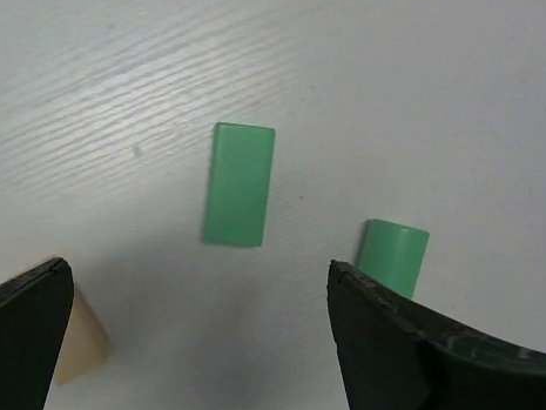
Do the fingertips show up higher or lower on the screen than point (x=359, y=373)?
In the frame, the fingertips appear higher than point (x=359, y=373).

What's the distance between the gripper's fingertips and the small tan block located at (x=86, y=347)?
From the end effector fingertips to the small tan block located at (x=86, y=347) it is 11.1 cm.

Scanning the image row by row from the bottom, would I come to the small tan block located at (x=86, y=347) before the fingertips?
Yes.

